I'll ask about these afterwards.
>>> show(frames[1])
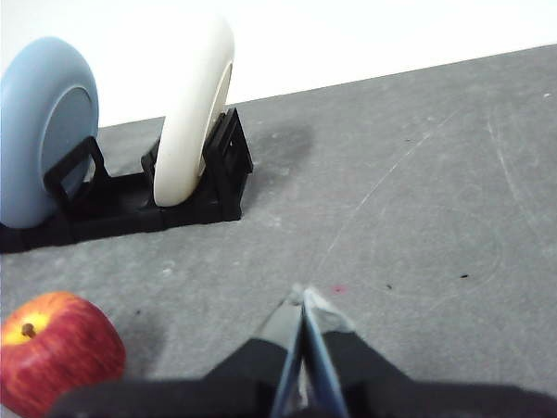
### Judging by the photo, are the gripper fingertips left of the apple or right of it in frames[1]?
right

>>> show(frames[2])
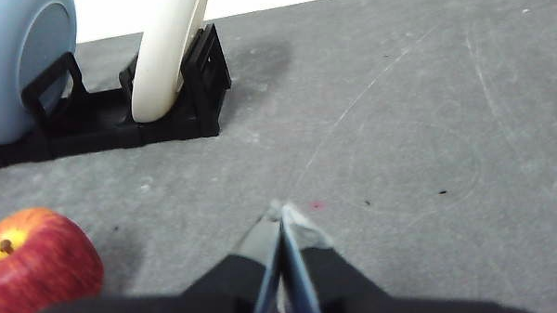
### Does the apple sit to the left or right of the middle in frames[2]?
left

